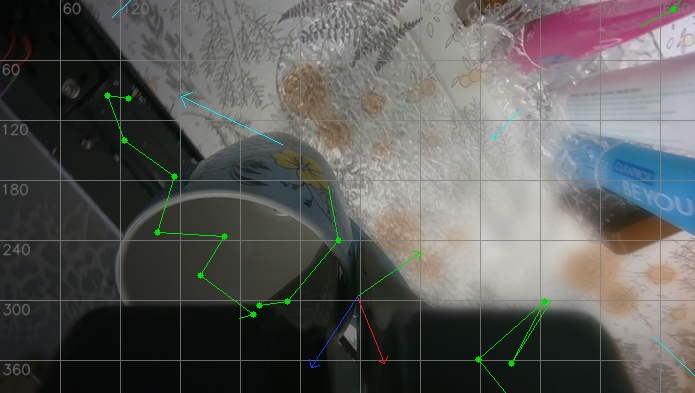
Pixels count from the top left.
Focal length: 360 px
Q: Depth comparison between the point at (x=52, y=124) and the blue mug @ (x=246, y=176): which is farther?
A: point at (x=52, y=124)
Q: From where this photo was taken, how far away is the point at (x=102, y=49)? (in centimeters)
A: 30.3
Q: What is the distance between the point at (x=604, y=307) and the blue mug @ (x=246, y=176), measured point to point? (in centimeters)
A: 34.7
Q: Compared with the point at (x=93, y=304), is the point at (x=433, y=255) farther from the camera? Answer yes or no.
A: No
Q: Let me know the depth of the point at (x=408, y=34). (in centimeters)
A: 26.5
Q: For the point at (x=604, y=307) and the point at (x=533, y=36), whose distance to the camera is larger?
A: point at (x=604, y=307)
